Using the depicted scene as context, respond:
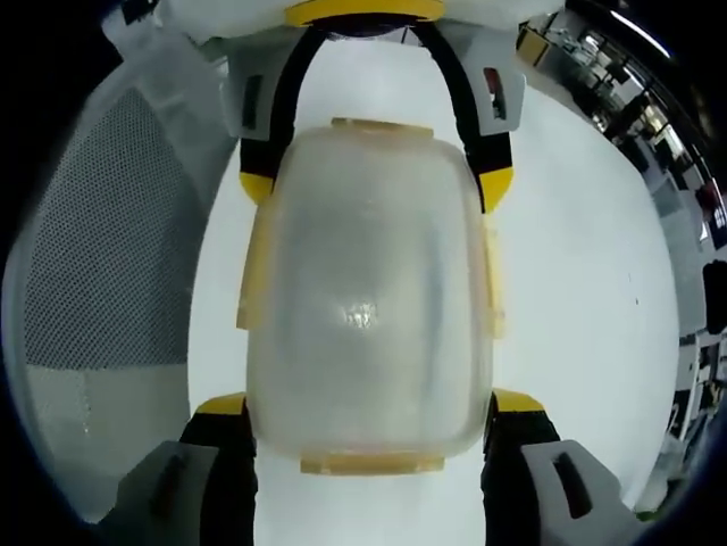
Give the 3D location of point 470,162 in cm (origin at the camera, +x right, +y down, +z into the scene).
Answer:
(5.6, -6.3, 10.9)

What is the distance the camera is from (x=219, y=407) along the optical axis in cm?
10.0

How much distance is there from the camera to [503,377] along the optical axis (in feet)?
0.535

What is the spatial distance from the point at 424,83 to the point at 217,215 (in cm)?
31.7

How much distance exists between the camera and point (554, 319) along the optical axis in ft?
0.589

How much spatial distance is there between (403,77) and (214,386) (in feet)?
1.376

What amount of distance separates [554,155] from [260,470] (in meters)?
0.517

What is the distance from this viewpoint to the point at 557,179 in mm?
230

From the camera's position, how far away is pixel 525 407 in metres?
0.100

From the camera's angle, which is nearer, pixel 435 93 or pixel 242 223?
pixel 242 223

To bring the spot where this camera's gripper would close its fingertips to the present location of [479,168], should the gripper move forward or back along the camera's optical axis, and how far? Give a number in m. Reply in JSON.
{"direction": "back", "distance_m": 0.020}

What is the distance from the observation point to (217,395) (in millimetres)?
143

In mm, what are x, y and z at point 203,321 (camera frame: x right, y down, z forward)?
(-127, 33, 156)

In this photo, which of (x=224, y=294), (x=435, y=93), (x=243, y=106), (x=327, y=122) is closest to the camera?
(x=243, y=106)

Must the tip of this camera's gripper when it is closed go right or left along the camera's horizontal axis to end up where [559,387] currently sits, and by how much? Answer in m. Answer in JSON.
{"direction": "right", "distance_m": 0.181}

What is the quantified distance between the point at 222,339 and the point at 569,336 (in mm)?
319

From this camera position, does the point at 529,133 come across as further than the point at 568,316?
Yes

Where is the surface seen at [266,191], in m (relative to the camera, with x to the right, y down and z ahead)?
(-0.077, -0.068, 0.166)

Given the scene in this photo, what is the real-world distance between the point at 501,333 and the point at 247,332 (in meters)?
0.198

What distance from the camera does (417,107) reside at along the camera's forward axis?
23.0 centimetres

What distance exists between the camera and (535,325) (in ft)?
0.578

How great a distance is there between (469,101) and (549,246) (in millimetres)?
195

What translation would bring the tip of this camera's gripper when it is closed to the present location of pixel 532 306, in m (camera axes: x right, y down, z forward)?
(0.140, -0.031, 0.053)

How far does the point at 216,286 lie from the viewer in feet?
0.535

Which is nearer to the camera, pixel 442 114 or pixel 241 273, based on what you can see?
pixel 241 273

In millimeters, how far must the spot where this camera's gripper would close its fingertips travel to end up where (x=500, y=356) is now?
106

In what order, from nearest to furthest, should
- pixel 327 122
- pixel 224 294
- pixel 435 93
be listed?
pixel 224 294 < pixel 327 122 < pixel 435 93
